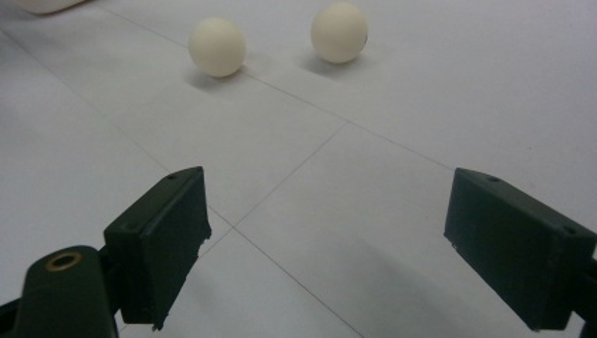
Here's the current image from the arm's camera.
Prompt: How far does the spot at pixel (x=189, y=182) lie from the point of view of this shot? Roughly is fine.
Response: ~85 mm.

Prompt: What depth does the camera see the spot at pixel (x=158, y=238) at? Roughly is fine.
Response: ~67 mm.

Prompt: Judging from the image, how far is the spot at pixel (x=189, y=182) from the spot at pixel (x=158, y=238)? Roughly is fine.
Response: ~22 mm.

